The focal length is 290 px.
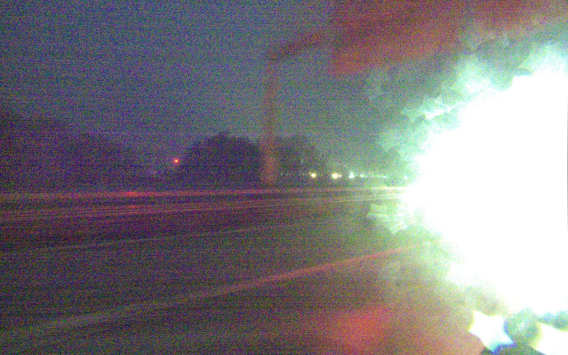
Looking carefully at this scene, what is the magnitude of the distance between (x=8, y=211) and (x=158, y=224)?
3635mm

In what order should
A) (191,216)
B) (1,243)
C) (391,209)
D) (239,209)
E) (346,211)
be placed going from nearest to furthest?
(1,243) < (191,216) < (239,209) < (346,211) < (391,209)

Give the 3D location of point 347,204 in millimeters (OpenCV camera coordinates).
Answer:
(3353, 1465, 14580)

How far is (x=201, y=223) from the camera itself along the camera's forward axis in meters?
10.0

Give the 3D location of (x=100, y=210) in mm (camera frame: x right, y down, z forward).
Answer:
(-5353, 1041, 8728)

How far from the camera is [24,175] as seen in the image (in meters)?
76.7

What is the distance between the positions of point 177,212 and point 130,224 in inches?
60.1

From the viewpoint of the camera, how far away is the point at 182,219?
9.96m

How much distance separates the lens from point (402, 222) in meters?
10.5

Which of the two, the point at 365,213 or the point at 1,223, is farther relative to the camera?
the point at 365,213

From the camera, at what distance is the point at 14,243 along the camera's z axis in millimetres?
7266

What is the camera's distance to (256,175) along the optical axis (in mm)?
11920

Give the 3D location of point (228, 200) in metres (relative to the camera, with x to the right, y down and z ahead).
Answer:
(-1.92, 0.94, 10.92)

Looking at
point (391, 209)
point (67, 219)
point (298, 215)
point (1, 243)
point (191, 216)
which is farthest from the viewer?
point (391, 209)

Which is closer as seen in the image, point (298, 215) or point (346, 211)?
point (298, 215)

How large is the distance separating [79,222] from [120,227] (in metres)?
1.14

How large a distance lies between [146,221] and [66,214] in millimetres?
2142

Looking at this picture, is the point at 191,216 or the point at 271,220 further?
the point at 271,220

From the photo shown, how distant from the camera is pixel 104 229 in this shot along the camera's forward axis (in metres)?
8.44

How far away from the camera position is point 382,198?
17094 millimetres

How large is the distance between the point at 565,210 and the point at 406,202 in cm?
711

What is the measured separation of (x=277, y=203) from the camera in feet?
39.8

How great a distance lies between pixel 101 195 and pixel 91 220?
76 centimetres
